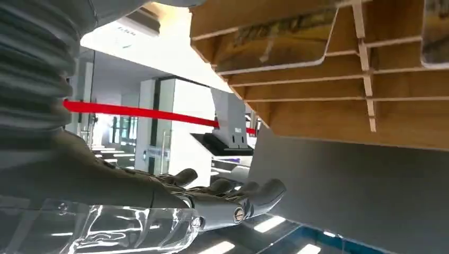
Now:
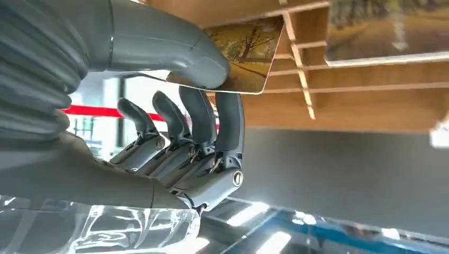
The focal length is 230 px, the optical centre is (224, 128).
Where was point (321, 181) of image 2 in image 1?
[377, 203]
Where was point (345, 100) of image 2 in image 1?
[417, 111]
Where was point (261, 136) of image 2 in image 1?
[304, 147]
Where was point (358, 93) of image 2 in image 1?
[436, 104]
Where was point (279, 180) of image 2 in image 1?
[325, 197]
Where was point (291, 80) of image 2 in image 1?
[351, 87]
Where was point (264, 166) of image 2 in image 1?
[307, 180]
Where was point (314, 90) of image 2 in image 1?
[380, 98]
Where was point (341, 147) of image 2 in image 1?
[403, 165]
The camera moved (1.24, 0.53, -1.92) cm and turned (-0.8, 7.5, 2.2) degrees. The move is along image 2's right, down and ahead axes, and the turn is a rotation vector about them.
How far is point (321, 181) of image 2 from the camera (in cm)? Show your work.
In image 1: (377, 203)
Lens distortion: small
Corrected for the turn = (377, 203) rotated by (0.8, -7.5, -2.2) degrees = (339, 189)
Shift in x = 339 - 321 = 18 px
Pixels from centre = 339 - 224 = 115 px
Depth = (focal length · move right - pixels from centre · move ahead) / shift = (230 · 1.24 - 115 · (-1.92)) / 18 = (285.2 - (-220.8)) / 18 = 506 / 18 = 28.1 cm
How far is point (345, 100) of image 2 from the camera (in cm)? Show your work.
In image 1: (417, 111)
Lens distortion: small
Corrected for the turn = (417, 111) rotated by (0.8, -7.5, -2.2) degrees = (370, 103)
Shift in x = 370 - 345 = 25 px
Pixels from centre = 370 - 224 = 146 px
Depth = (focal length · move right - pixels from centre · move ahead) / shift = (230 · 1.24 - 146 · (-1.92)) / 25 = (285.2 - (-280.32)) / 25 = 565.52 / 25 = 22.6 cm
